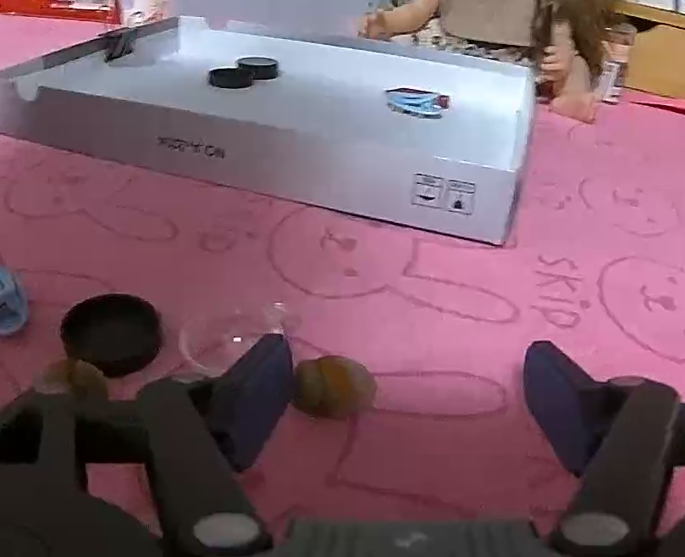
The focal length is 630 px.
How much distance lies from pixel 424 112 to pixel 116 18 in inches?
16.33

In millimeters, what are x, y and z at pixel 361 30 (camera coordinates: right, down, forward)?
(13, -208, 503)

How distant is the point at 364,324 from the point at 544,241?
11.0 cm

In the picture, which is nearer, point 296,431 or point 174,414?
point 174,414

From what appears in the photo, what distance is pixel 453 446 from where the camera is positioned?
6.77 inches

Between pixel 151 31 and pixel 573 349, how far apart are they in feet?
1.319

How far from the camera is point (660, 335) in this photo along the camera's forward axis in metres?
0.220

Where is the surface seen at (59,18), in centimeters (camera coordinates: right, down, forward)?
(-34.2, -29.2, 64.6)

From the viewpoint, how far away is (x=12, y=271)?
0.220m

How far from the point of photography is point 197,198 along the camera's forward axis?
0.920 ft

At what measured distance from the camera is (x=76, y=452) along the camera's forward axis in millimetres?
74

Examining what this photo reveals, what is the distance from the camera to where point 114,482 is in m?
0.141

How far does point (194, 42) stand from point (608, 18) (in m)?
0.352

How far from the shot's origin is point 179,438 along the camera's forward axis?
79mm

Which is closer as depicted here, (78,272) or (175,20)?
(78,272)

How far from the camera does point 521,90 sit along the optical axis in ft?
1.435

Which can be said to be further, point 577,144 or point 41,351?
point 577,144
